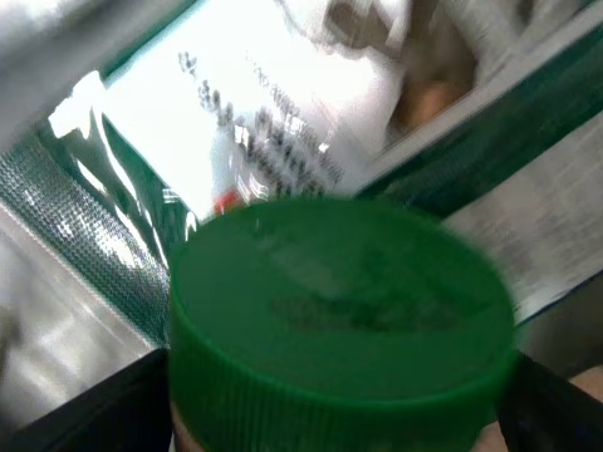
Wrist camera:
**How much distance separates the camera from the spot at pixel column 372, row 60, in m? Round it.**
Approx. 0.10 m

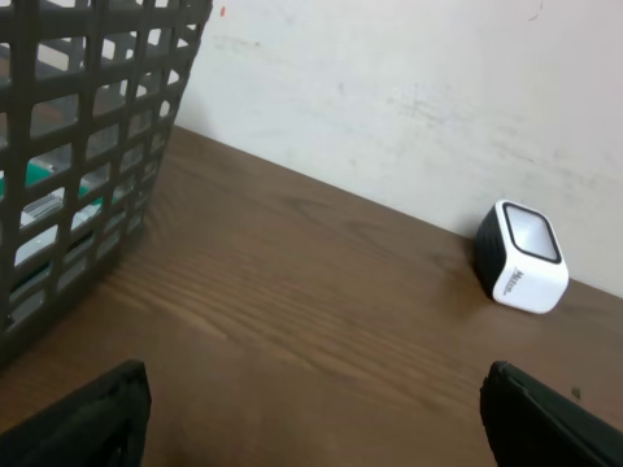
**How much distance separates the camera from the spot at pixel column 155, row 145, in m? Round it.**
Approx. 0.28 m

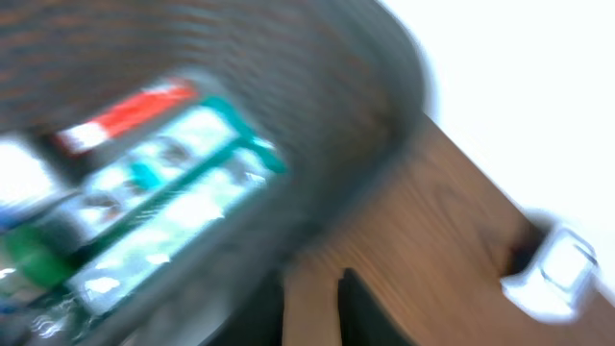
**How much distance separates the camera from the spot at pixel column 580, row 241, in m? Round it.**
Approx. 0.49 m

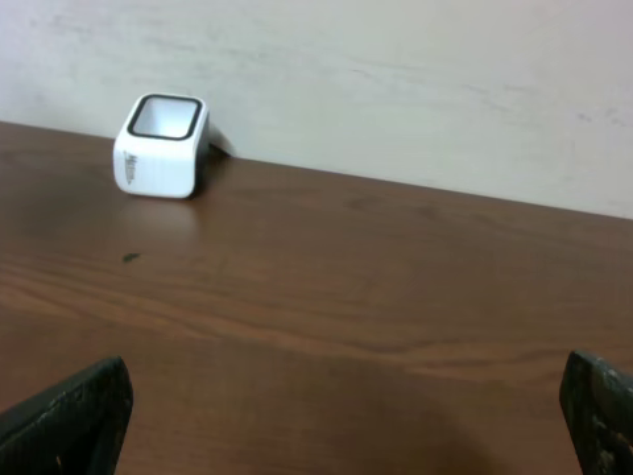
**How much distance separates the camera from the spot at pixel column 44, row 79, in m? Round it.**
Approx. 0.60 m

